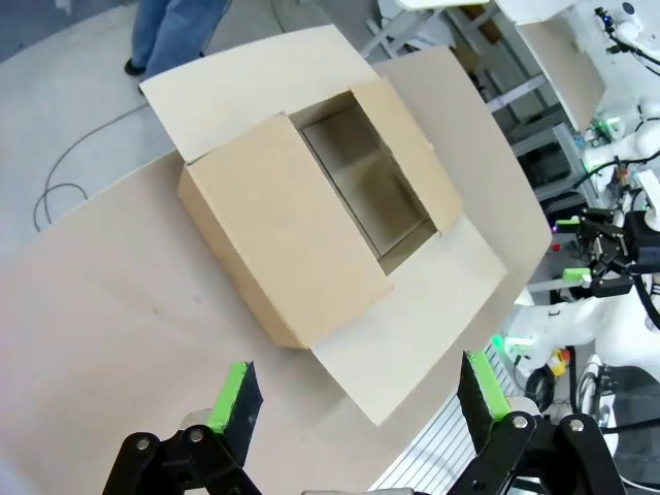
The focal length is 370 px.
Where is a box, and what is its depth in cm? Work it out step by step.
Pixel: (320, 200)
Opposite edges: (270, 117), (381, 295)
Apparent size = √((381 - 270)² + (295 - 117)²) = 210 px
True size ≈ 23.4 cm
Distance = focal length × true size / apparent size = 370 × 23.4 / 210 = 41.2 cm
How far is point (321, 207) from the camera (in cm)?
40.6
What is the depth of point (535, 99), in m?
2.96
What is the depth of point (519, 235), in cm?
82.7
